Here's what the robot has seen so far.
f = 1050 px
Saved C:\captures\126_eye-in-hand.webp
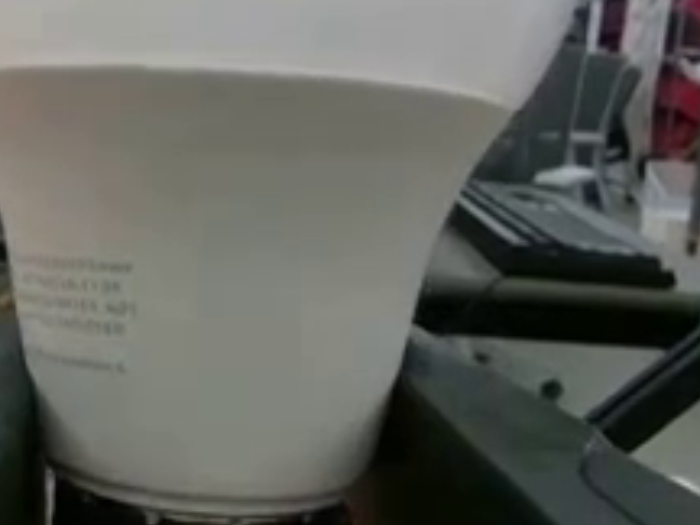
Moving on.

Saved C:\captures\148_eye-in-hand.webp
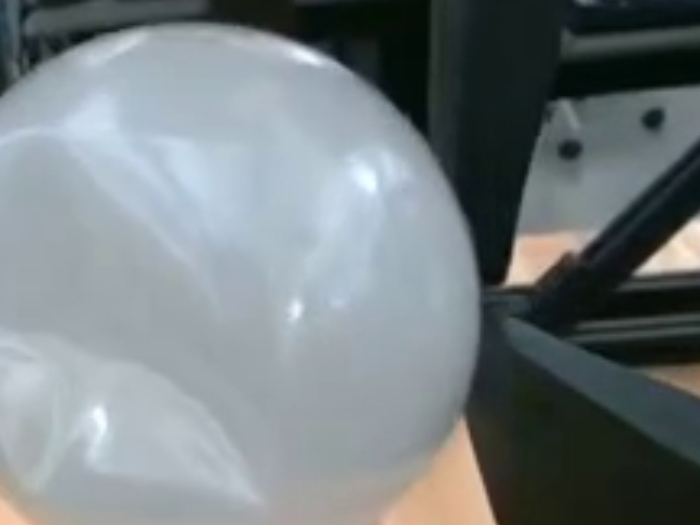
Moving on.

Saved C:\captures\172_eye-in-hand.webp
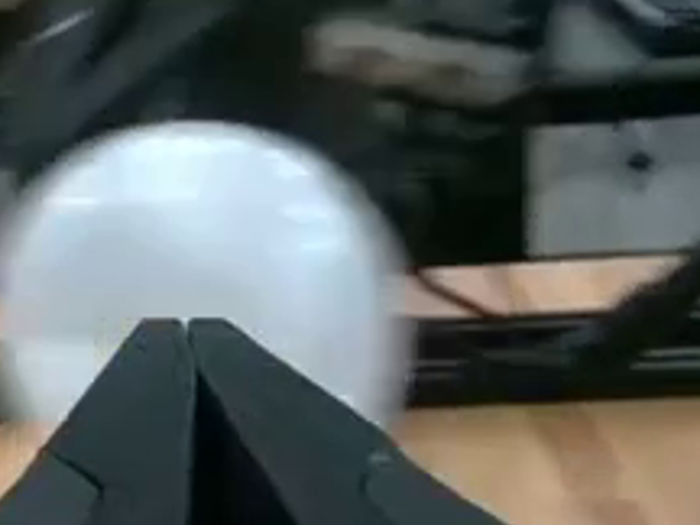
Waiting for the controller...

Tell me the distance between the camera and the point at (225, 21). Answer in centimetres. 27.6 centimeters
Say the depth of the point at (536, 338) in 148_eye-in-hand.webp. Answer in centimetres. 10.5 centimeters
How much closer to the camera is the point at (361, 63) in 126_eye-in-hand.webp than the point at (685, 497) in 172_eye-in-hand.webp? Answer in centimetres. 45.4 centimeters
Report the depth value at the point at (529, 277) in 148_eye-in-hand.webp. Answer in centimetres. 66.0 centimeters
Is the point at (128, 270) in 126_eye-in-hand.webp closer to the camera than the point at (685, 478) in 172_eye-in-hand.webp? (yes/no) Yes
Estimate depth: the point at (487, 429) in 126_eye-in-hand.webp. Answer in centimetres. 8.2 centimeters
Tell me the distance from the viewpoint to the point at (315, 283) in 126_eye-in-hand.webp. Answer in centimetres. 8.2 centimeters
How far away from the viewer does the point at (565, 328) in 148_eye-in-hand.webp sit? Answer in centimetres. 59.3 centimeters
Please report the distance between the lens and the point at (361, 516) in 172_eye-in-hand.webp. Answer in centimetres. 6.7 centimeters
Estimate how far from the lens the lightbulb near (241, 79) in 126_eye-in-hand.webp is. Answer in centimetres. 7.3 centimeters
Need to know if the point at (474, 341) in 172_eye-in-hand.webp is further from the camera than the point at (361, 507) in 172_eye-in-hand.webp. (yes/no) Yes
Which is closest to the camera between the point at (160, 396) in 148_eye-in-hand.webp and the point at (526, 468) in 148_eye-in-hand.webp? The point at (160, 396) in 148_eye-in-hand.webp
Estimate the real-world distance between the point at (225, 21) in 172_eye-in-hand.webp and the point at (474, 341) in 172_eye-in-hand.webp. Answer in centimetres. 37.2 centimeters
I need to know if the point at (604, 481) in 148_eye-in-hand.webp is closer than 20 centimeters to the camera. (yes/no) Yes
